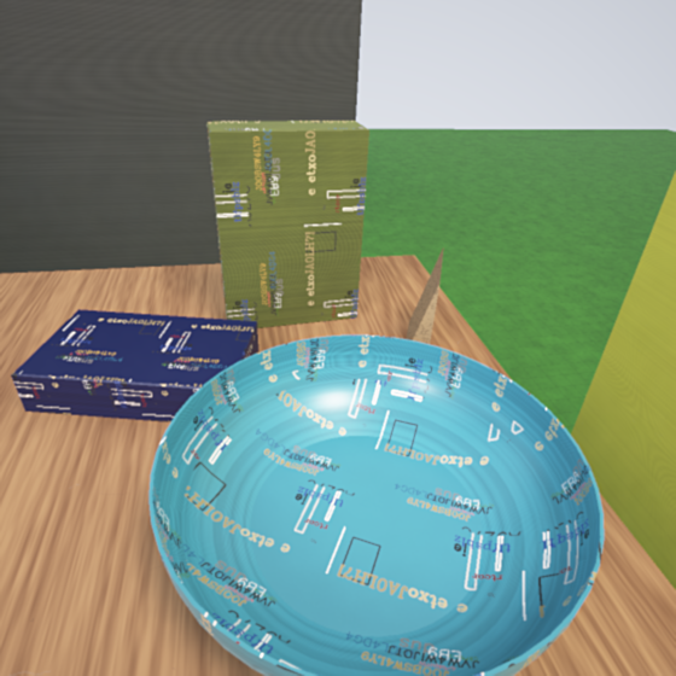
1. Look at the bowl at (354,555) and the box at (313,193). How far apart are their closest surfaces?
Around 89 mm
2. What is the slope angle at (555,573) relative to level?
Around 49 deg
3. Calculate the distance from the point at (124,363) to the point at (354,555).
Around 166 mm
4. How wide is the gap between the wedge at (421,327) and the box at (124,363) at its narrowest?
Around 98 mm
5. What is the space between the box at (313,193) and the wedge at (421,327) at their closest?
Around 40 mm
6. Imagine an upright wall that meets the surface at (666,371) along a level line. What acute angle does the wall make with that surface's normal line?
Around 90 deg
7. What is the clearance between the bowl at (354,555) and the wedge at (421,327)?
Around 41 mm
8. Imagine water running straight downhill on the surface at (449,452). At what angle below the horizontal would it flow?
Around 27 deg
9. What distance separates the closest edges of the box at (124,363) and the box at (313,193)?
Around 26 mm
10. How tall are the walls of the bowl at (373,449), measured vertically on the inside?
Around 44 mm
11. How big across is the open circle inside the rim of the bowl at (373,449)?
Around 177 mm
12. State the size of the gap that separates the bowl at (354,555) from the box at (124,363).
Around 7 mm
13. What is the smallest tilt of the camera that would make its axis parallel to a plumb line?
Around 57 deg
